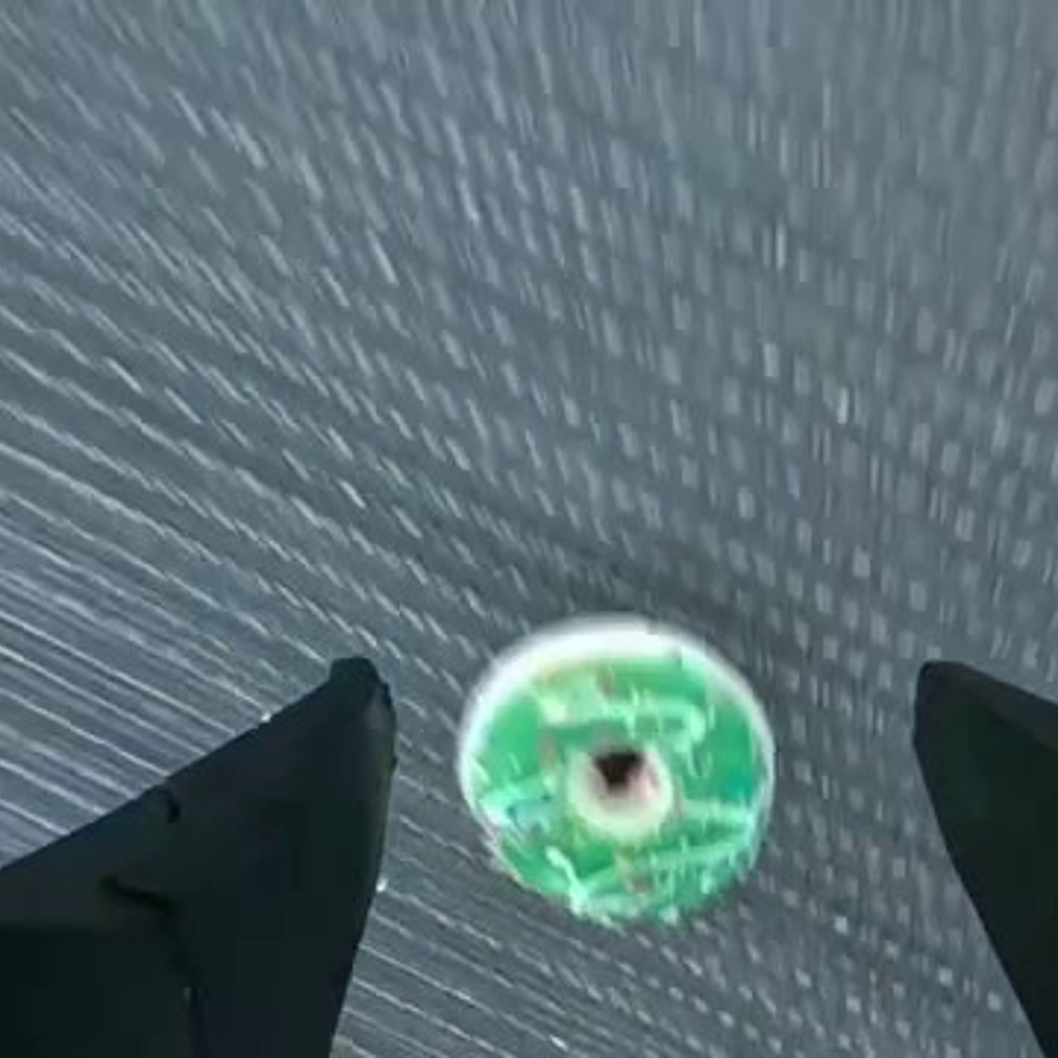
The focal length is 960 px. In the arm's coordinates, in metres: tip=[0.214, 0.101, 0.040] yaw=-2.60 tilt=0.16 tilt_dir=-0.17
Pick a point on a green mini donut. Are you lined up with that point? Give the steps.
Green mini donut: pixel (612, 771)
Spot straight below the gripper: (670, 574)
Gap right in the image ≈ -0.008 m
Gap up in the image ≈ -0.027 m
Image right, in the arm's axes = (cos(yaw), sin(yaw)) = (cos(-2.60), sin(-2.60)) = (-0.857, -0.516)
Image up, in the arm's axes = (-sin(yaw), cos(yaw)) = (0.516, -0.857)
Move = gap right · image right + gap up · image up = -0.008 · (-0.857, -0.516) + (-0.027) · (0.516, -0.857) = (-0.007, 0.027) m
New position = tip + move = (0.214, 0.101) + (-0.007, 0.027) = (0.207, 0.128) m
Distance to move = √((-0.007)² + 0.027²) = 0.028 m
Lined up (within 0.02 m)? 0.028 ≥ 0.02, so no
